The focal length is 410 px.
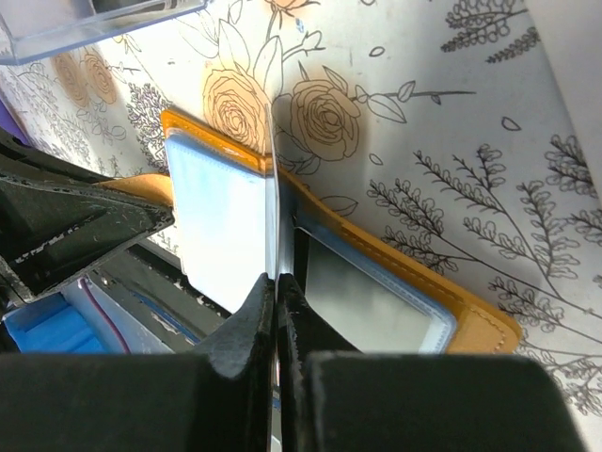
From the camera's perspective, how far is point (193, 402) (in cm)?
3.2

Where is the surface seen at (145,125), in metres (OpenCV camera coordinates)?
(-0.079, -0.051, 0.202)

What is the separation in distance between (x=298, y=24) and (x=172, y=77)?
74 millimetres

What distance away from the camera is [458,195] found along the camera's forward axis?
0.11m

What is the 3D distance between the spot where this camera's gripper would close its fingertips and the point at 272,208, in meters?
0.03

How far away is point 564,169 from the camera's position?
0.291 ft

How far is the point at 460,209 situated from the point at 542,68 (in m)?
0.04

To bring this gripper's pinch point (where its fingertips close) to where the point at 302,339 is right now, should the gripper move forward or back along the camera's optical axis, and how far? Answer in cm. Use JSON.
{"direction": "back", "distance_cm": 6.3}

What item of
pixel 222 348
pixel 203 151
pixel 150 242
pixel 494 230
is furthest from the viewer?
pixel 150 242

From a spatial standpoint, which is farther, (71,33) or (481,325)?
(481,325)

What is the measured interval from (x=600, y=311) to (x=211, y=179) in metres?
0.14

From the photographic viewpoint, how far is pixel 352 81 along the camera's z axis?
0.11m

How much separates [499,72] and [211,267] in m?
0.16

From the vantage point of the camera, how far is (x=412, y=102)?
4.07 inches

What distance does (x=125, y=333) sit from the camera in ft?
1.73

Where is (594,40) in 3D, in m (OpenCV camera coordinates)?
(0.051, -0.033, 0.074)

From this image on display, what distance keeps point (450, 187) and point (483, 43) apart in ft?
0.12

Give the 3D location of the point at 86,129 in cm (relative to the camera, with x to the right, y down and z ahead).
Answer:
(-14.1, -6.3, 25.8)

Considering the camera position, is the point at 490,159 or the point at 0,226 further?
the point at 0,226

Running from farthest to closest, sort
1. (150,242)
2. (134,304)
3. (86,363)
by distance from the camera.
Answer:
(134,304) → (150,242) → (86,363)

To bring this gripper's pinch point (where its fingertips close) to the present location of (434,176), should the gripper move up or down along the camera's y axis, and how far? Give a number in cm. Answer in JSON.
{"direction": "up", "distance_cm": 3.3}

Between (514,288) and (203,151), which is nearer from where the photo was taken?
(514,288)

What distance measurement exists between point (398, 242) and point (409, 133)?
0.123 feet

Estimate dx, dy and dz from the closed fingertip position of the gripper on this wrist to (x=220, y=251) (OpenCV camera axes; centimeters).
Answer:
(-3.0, -0.8, 4.6)

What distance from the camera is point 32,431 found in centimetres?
2.9

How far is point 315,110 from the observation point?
0.12 metres

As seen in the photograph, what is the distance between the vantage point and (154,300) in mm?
360
